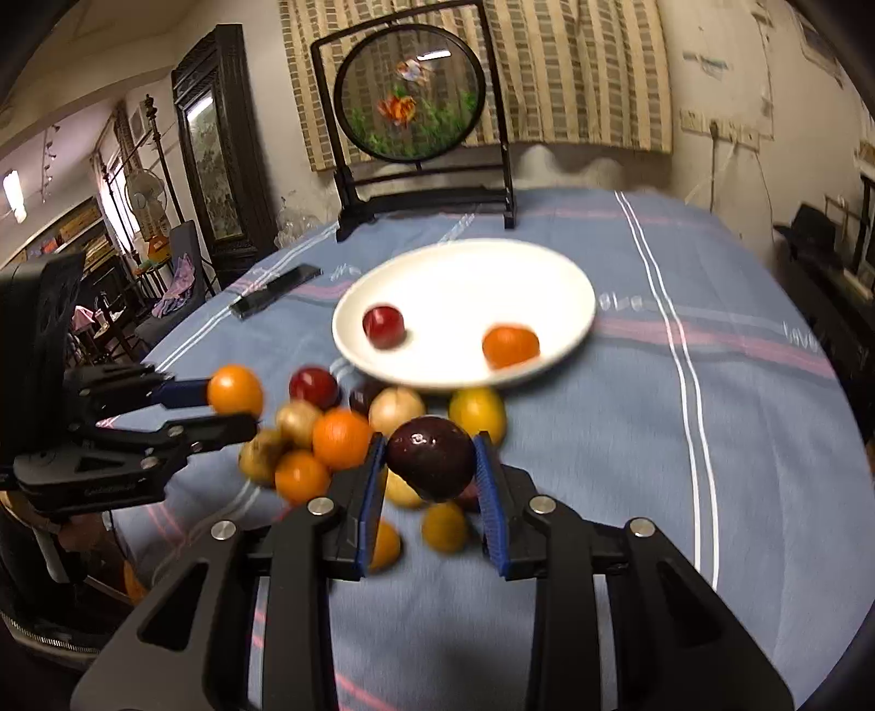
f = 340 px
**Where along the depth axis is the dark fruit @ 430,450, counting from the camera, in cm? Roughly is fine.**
11cm

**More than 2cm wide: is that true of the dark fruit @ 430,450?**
yes

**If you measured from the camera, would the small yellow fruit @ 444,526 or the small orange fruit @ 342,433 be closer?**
the small yellow fruit

